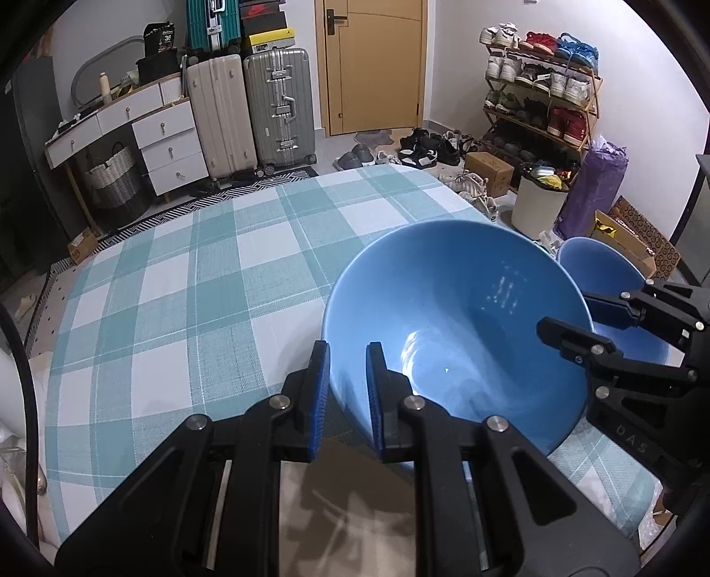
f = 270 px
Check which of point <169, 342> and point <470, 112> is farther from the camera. point <470, 112>
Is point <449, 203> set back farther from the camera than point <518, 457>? Yes
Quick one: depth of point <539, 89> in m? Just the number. 1.049
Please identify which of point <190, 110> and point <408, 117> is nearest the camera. point <190, 110>
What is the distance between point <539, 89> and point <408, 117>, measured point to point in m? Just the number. 1.737
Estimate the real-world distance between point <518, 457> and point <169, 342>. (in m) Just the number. 0.362
